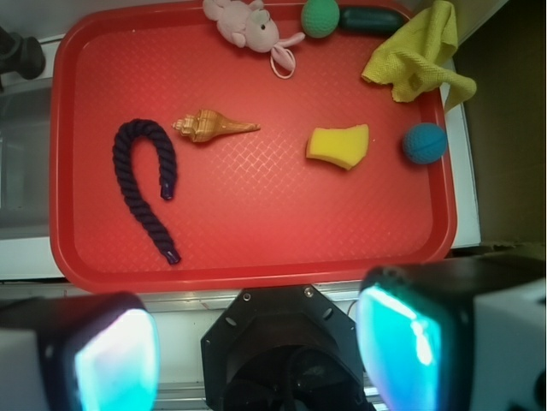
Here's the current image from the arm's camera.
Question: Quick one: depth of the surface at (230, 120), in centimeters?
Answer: 26.8

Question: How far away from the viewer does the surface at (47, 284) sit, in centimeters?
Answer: 26.7

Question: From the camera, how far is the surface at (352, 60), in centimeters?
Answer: 28.7

